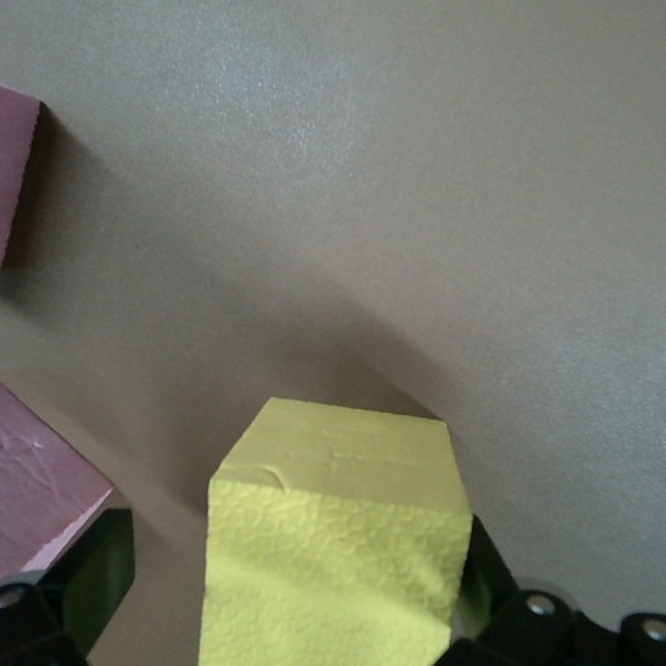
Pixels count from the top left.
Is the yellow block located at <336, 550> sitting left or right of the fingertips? The lateral correction needed for the yellow block located at <336, 550> is to the right.
